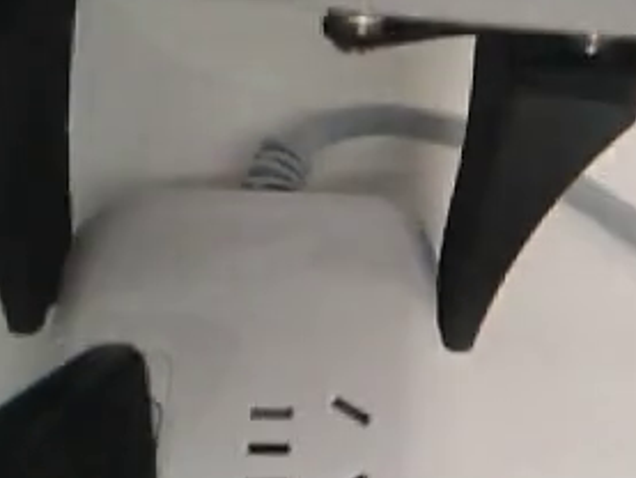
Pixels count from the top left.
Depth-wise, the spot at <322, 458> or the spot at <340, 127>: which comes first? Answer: spot at <322, 458>
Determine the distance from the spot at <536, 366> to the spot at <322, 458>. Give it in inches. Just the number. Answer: 2.1
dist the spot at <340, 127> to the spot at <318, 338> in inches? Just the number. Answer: 2.4
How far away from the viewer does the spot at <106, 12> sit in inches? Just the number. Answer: 10.7
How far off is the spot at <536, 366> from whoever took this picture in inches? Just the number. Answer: 9.4
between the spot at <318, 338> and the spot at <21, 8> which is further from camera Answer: spot at <318, 338>
